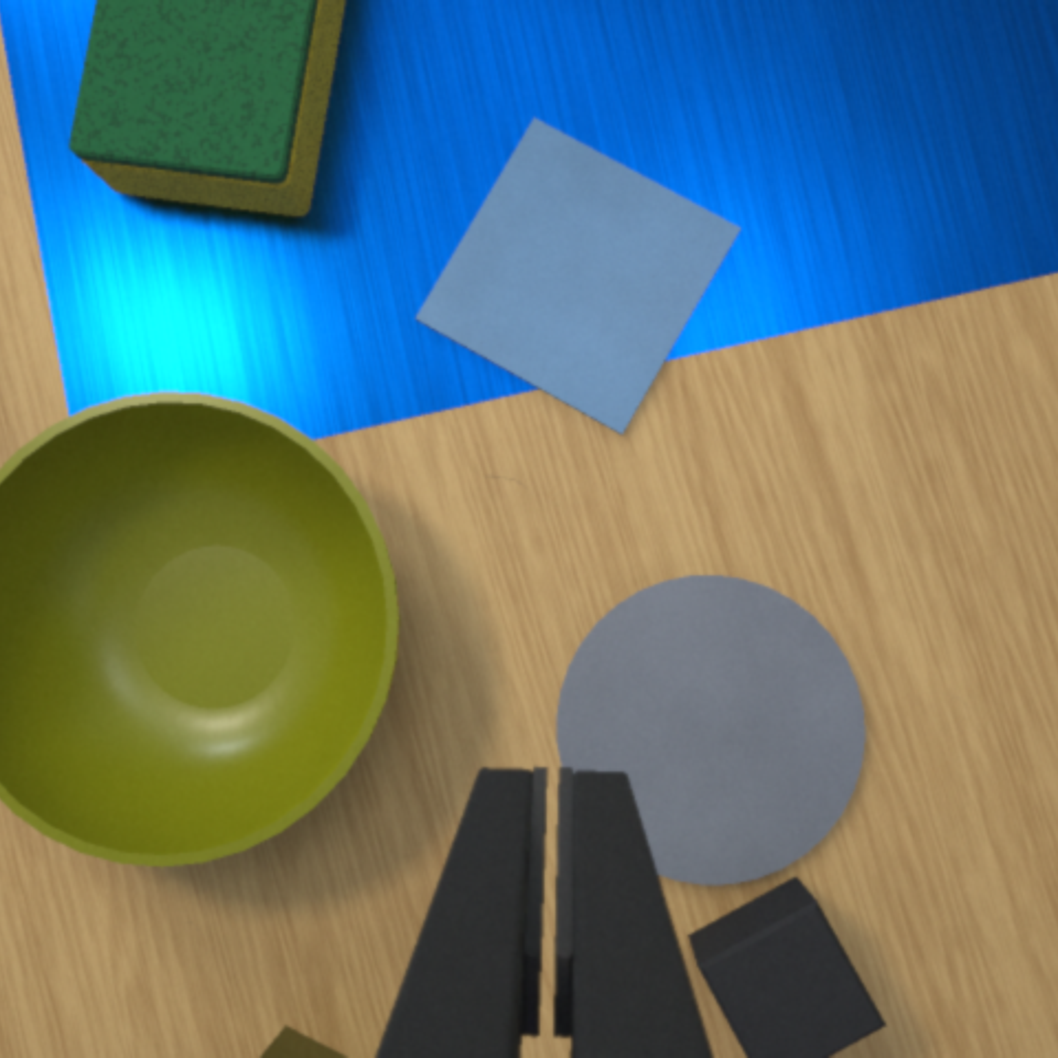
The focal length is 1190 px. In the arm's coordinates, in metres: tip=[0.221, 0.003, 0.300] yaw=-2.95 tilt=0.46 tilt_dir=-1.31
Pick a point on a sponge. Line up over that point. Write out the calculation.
Sponge: pixel (208, 100)
Going straight down, the gripper lands at: (585, 694)
Offset right in the picture: about -0.114 m
Offset up in the picture: about 0.171 m
Picture right, in the arm's axes = (cos(yaw), sin(yaw)) = (cos(-2.95), sin(-2.95)) = (-0.982, -0.190)
Picture up, in the arm's axes = (-sin(yaw), cos(yaw)) = (0.190, -0.982)
Move = offset right * picture right + offset up * picture up = -0.114 * (-0.982, -0.190) + 0.171 * (0.190, -0.982) = (0.144, -0.146) m
New position = tip + move = (0.221, 0.003) + (0.144, -0.146) = (0.365, -0.143) m
Length of the move = sqrt(0.144^2 + (-0.146)^2) = 0.205 m
Already lined up (within 0.02 m)? 0.205 >= 0.02, so no
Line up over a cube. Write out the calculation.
Cube: pixel (785, 977)
Going straight down, the gripper lands at: (585, 694)
Offset right in the picture: about 0.054 m
Offset up in the picture: about -0.072 m
Picture right, in the arm's axes = (cos(yaw), sin(yaw)) = (cos(-2.95), sin(-2.95)) = (-0.982, -0.190)
Picture up, in the arm's axes = (-sin(yaw), cos(yaw)) = (0.190, -0.982)
Move = offset right * picture right + offset up * picture up = 0.054 * (-0.982, -0.190) + (-0.072) * (0.190, -0.982) = (-0.067, 0.060) m
New position = tip + move = (0.221, 0.003) + (-0.067, 0.060) = (0.154, 0.063) m
Length of the move = sqrt((-0.067)^2 + 0.060^2) = 0.090 m
Already lined up (within 0.02 m)? 0.090 >= 0.02, so no
